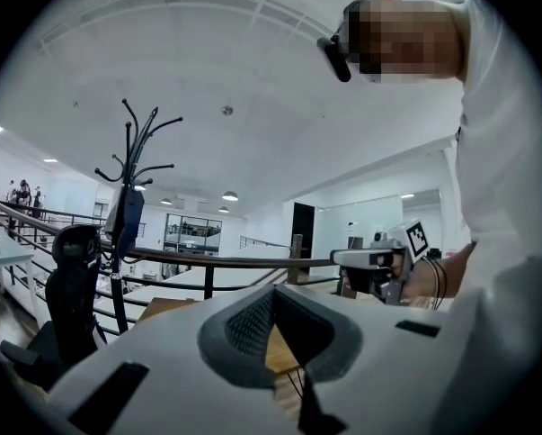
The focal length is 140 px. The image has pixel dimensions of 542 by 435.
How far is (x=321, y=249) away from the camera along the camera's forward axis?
439.8cm

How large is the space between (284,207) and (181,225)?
5.195m

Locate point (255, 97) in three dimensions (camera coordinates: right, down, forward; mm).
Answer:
(-277, -2208, 2027)

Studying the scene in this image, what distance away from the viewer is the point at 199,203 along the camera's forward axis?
601.6 centimetres

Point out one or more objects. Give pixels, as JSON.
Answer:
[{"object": "coat stand", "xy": [127, 195]}]

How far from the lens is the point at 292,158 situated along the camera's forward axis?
3161 millimetres

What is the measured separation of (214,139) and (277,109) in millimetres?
1837

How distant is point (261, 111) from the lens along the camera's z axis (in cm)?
233.5

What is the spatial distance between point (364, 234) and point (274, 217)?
2.722 meters

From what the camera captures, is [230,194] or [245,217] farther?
[245,217]

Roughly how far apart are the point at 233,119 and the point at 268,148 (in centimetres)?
120.7

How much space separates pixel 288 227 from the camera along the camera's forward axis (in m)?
3.975

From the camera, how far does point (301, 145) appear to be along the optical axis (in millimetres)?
2871

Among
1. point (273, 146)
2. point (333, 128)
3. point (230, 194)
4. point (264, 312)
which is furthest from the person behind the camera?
point (230, 194)

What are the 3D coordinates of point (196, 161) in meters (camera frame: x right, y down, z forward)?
(-2.509, -1.894, 4.063)

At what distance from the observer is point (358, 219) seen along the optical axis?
11.349 feet

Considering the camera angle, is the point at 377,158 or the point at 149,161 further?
the point at 149,161

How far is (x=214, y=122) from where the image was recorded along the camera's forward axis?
8.620ft
